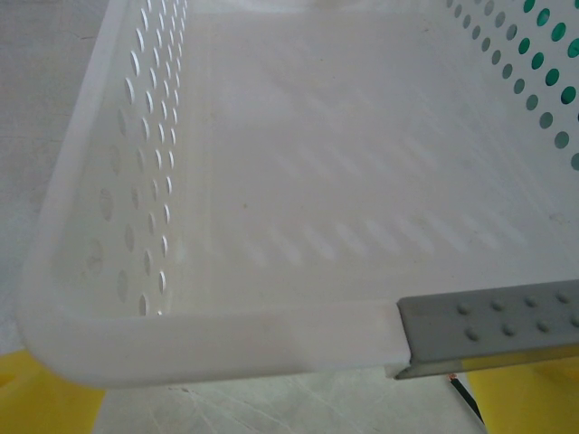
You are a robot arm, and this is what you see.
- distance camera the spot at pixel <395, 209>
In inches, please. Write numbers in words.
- Seven inches
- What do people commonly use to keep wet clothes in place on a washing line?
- Clothes pegs
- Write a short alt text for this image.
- An empty white plastic basket with perforated sides, seen from above.
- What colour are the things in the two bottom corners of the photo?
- They are yellow.
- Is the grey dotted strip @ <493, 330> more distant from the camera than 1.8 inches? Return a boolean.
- True
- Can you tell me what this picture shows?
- It shows a close view into an empty white plastic basket with holes in its sides and a grey bumpy handle piece on the near rim, above a pale floor with yellow shapes at the bottom corners.
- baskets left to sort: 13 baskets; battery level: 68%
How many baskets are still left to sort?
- There are 13 baskets left to sort.
